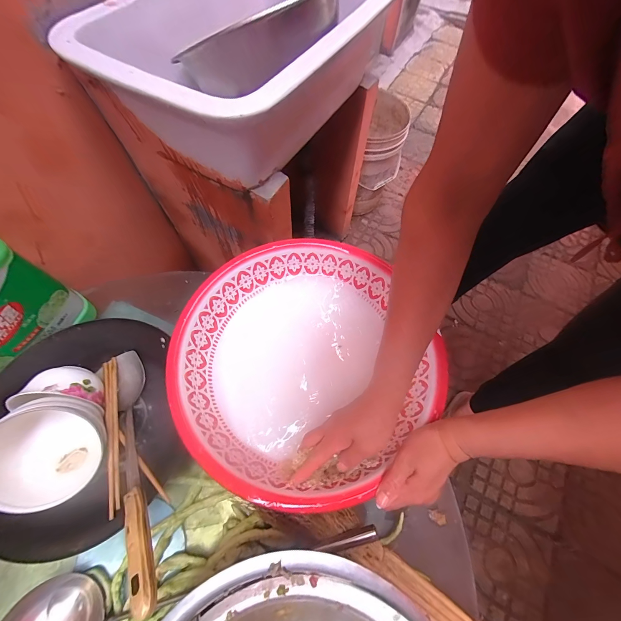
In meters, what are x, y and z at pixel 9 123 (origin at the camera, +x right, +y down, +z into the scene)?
(-0.488, -0.303, 0.459)

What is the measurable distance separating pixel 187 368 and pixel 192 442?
105mm

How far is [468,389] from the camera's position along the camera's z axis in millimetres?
951

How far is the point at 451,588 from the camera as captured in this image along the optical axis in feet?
1.254

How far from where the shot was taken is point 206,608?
0.281m

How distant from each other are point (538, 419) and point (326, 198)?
0.926 m

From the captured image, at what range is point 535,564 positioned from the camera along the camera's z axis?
77.2cm

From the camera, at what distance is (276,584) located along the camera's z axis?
289 millimetres

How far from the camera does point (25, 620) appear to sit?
33.8 cm

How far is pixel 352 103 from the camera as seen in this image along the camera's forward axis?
2.603ft

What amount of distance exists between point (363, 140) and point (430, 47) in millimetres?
1580

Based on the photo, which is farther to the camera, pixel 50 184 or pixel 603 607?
pixel 603 607

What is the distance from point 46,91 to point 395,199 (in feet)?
3.964

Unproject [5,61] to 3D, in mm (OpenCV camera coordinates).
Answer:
(-448, -365, 416)

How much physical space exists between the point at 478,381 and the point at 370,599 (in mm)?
853

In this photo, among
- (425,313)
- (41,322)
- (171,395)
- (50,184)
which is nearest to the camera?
(425,313)

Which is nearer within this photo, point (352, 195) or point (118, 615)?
point (118, 615)

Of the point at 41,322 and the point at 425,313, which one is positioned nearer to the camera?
the point at 425,313

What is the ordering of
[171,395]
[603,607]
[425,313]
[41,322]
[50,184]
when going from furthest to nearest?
[603,607], [50,184], [41,322], [171,395], [425,313]

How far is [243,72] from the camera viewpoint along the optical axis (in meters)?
0.496

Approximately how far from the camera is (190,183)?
599 millimetres

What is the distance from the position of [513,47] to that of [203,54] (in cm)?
47.0

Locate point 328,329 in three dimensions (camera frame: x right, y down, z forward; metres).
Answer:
(0.034, 0.035, 0.525)
